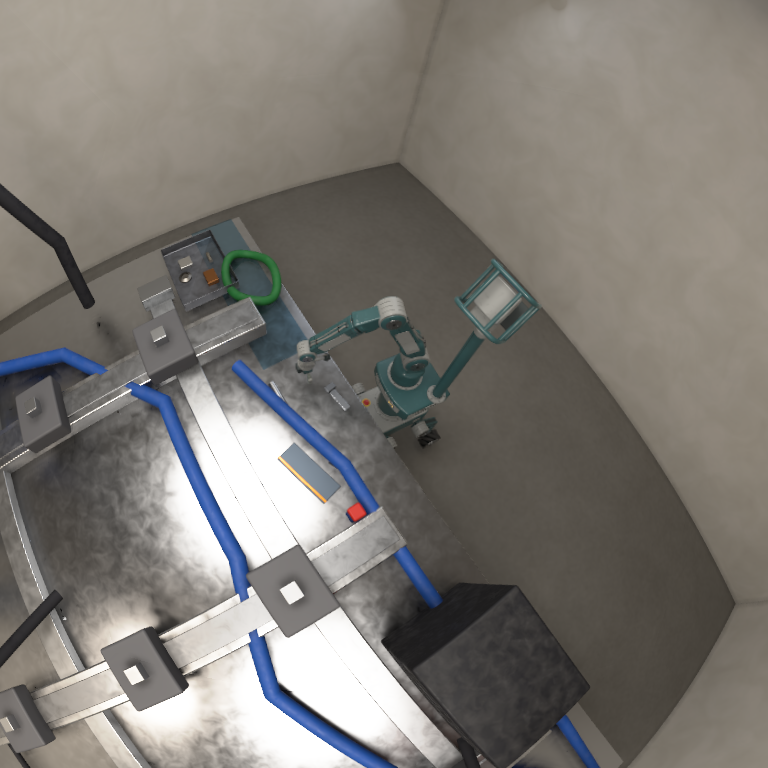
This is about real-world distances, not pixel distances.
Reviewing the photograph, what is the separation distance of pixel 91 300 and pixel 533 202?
10.482 feet

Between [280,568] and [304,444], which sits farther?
[304,444]

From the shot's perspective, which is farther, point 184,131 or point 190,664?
point 184,131

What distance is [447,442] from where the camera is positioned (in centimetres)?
264.4

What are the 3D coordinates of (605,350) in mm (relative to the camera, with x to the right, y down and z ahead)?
(1875, -284, 2998)

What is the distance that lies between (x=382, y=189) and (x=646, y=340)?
2851 mm

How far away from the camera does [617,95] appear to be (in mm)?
1818

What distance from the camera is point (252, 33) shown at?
1900 millimetres

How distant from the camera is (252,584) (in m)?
1.143

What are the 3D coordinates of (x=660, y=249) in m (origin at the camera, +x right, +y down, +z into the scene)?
(1.914, -0.931, 2.178)

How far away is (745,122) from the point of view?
4.014 ft

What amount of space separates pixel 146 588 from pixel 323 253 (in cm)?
275.8

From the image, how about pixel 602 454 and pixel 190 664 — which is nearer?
pixel 190 664

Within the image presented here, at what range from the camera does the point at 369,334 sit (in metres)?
2.903

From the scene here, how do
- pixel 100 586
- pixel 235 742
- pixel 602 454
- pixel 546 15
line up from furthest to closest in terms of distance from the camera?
pixel 602 454, pixel 546 15, pixel 100 586, pixel 235 742

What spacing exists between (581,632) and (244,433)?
2585 millimetres

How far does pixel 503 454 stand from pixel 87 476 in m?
2.499

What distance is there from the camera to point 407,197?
12.221 feet

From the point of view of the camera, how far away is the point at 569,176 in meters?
2.501

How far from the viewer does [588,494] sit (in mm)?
2665

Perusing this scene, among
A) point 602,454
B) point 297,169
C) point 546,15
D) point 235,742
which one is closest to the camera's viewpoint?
point 235,742

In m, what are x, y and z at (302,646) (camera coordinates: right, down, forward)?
(-0.302, 0.974, 1.231)

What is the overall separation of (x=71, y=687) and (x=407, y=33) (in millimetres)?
4715
